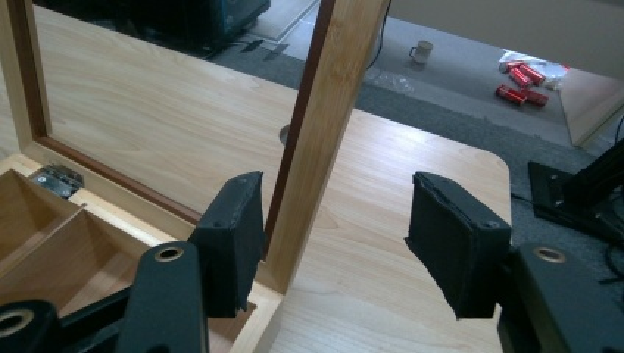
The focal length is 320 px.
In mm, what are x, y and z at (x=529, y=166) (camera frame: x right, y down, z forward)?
(935, -40, 1363)

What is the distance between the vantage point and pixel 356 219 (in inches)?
12.59

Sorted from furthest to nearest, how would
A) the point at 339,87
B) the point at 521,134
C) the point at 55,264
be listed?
the point at 521,134
the point at 55,264
the point at 339,87

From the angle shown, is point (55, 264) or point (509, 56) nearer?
point (55, 264)

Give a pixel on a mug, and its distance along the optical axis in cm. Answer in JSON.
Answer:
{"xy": [423, 50], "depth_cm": 180.1}

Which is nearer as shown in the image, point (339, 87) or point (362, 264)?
point (339, 87)

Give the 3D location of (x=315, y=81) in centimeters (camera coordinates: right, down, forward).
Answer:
(0.2, -4.0, 13.5)

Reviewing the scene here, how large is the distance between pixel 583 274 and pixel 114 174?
9.51 inches

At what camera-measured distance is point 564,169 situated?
54.93 inches

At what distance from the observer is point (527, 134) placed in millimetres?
1526

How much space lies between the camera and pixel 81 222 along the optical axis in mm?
217

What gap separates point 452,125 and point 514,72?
72.2 cm

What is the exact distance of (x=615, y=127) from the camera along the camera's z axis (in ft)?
4.97

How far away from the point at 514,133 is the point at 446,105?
33.8cm

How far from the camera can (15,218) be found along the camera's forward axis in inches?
9.71

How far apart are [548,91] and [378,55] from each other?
98.6cm

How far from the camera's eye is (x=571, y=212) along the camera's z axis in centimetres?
120.8

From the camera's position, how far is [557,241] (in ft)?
3.77
